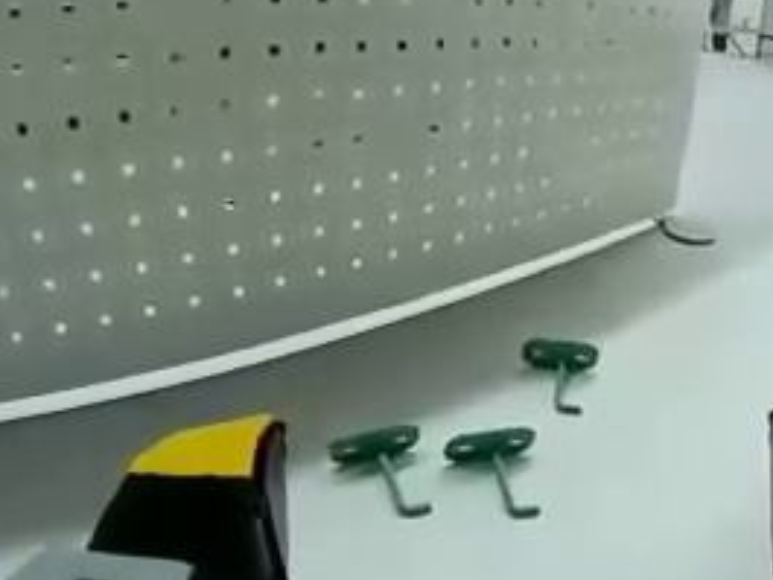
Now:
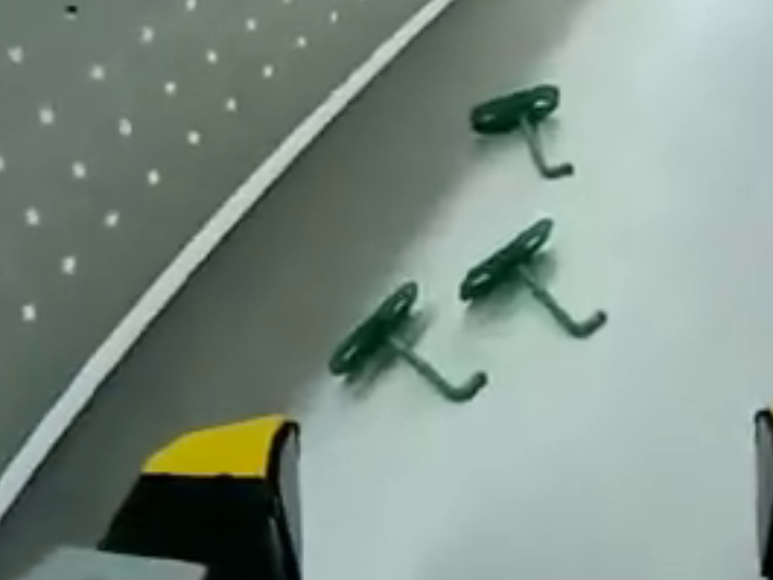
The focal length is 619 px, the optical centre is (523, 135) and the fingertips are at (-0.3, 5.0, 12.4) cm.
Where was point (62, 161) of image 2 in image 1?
[179, 246]
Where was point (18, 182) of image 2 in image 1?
[144, 239]
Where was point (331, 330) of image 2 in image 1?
[340, 429]
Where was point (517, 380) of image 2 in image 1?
[454, 523]
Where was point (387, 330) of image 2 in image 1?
[383, 451]
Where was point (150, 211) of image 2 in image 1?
[227, 311]
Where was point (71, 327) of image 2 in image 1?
[129, 349]
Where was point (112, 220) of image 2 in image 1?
[194, 302]
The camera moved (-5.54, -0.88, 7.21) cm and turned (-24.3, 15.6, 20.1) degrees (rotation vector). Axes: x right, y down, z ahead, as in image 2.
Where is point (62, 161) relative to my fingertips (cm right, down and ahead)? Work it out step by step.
Same point in image 1: (179, 246)
Lens distortion: too large to triangulate
Estimated depth ~ 17.6 cm
Right of the camera ~ -16.5 cm
Down from the camera ~ 0.9 cm
Offset = (right, down, depth) - fingertips = (-16.5, 0.9, 17.6) - (-0.3, 5.0, 12.4) = (-16.2, -4.1, 5.2) cm
Between the fingers? no
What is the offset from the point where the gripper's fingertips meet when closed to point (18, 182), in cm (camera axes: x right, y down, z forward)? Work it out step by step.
Same point in image 1: (144, 239)
Lens distortion: too large to triangulate
Estimated depth ~ 15.8 cm
Right of the camera ~ -17.1 cm
Down from the camera ~ 1.6 cm
Offset = (right, down, depth) - fingertips = (-17.1, 1.6, 15.8) - (-0.3, 5.0, 12.4) = (-16.8, -3.4, 3.4) cm
Between the fingers? no
